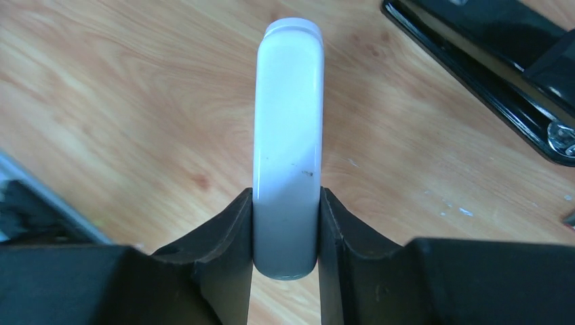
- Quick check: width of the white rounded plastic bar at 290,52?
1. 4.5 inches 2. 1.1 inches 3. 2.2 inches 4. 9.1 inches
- 2
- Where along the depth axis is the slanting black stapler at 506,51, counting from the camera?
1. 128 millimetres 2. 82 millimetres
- 1
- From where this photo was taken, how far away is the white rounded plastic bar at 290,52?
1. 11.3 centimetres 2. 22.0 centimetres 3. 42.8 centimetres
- 1
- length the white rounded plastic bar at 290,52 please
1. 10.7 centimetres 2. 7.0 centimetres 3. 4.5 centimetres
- 1
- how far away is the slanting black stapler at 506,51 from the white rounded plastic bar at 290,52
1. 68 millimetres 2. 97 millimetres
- 2
